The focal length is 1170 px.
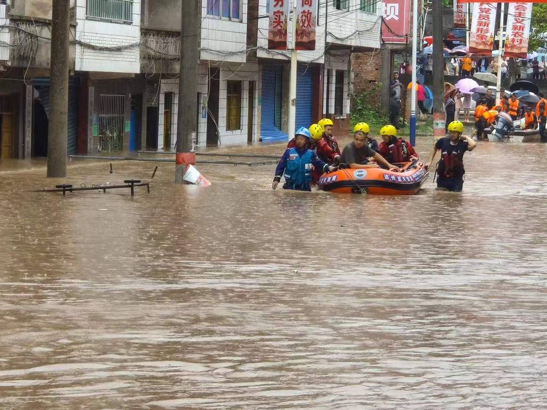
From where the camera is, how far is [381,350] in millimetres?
7922

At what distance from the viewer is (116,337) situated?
807 cm

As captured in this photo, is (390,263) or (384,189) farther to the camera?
(384,189)

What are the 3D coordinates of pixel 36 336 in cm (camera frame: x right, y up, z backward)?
(-163, -91, -808)

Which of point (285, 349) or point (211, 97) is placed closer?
point (285, 349)

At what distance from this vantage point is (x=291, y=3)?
125 ft

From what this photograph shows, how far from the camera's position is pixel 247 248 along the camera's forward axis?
44.9ft

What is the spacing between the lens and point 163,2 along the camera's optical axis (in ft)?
116

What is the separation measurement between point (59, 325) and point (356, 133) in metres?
14.4

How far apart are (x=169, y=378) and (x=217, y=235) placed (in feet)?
26.7

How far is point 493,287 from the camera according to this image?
10.9m

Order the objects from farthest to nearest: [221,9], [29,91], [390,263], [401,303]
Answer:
[221,9] → [29,91] → [390,263] → [401,303]

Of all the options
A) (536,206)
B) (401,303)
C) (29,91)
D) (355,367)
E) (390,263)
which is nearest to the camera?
(355,367)

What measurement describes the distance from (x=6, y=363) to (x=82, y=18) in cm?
2244

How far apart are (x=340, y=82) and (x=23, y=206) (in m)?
34.9

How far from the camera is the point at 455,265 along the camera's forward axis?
41.1 feet

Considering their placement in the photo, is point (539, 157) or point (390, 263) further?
point (539, 157)

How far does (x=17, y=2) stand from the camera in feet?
87.8

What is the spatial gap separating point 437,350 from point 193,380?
1.86 m

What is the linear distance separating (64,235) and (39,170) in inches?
473

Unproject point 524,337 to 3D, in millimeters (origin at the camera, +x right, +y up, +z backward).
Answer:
(1813, -957, -8477)

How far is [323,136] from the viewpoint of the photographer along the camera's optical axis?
75.5 ft

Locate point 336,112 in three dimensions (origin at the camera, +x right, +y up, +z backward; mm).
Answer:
(2751, 4054, -51188)
